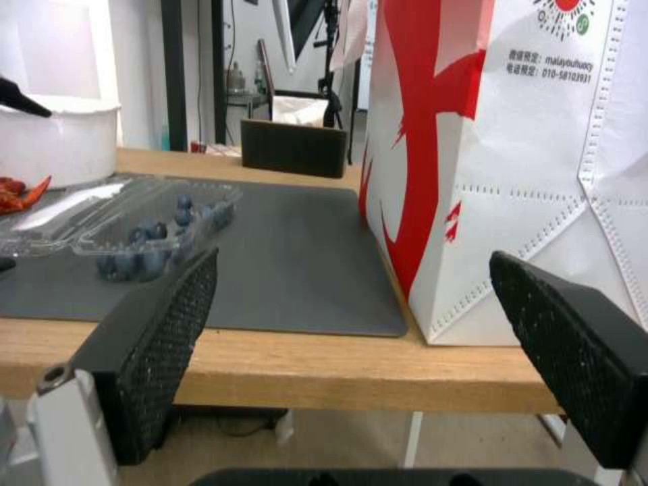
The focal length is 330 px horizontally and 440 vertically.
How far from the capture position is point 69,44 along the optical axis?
701 mm

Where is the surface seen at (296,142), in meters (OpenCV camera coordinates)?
(-0.061, -0.168, 0.696)

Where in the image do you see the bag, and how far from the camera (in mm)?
(514, 169), 203 mm

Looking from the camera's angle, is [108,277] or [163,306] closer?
[163,306]

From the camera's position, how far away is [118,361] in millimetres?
69

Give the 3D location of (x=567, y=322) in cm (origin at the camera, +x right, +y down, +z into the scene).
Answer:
(6.1, 1.4, 8.1)

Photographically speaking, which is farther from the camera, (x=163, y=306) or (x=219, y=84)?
(x=219, y=84)

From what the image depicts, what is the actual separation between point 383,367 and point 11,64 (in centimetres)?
99.3

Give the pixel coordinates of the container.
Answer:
(135, 229)

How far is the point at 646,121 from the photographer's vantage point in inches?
8.01

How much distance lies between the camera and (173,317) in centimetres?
8.8

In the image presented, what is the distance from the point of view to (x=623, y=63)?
0.635 feet

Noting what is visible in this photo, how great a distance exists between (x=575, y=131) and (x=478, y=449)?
127.3cm

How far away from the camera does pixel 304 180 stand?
0.674 metres

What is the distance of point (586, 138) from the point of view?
20.2 cm

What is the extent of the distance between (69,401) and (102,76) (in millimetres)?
864

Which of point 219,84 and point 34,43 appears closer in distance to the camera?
point 34,43

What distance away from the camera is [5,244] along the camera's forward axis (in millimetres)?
327

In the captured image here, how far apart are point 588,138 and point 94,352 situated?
26.3cm
